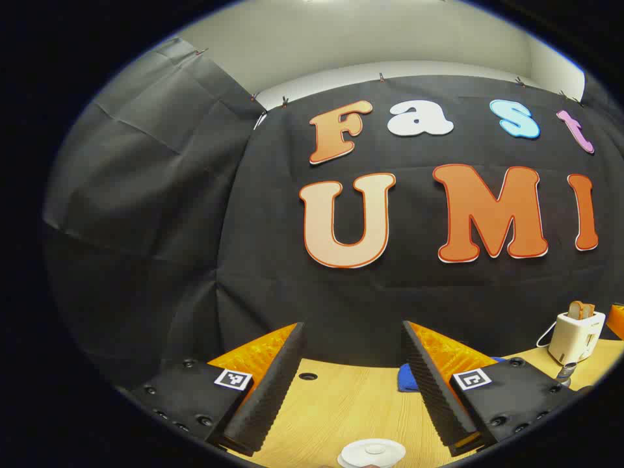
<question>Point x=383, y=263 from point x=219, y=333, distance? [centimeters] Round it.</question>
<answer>67 cm.</answer>
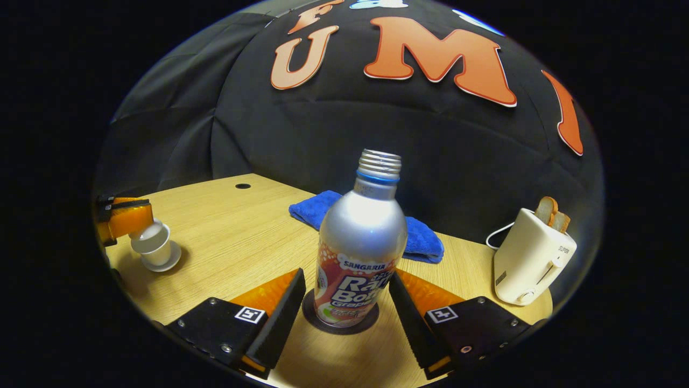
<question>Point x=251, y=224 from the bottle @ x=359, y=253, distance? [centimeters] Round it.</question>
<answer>36 cm.</answer>
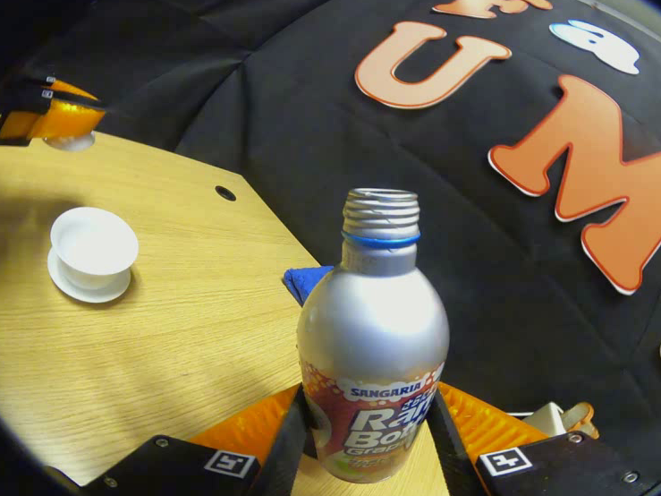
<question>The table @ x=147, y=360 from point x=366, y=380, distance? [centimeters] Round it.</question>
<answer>21 cm.</answer>
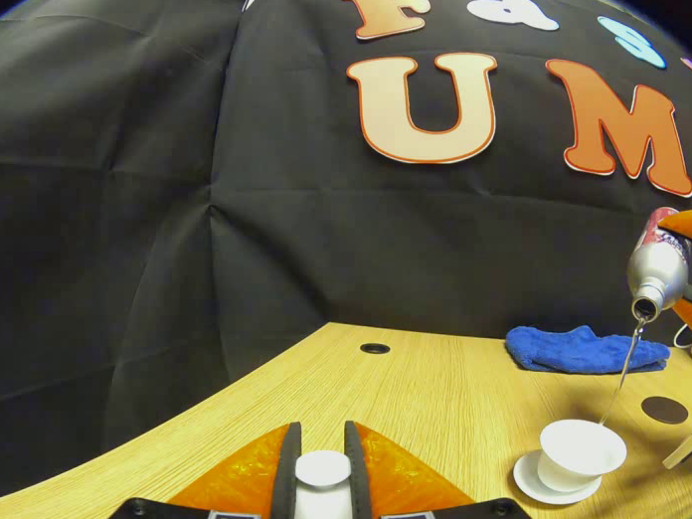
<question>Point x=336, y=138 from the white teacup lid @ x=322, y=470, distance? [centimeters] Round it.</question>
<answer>70 cm.</answer>
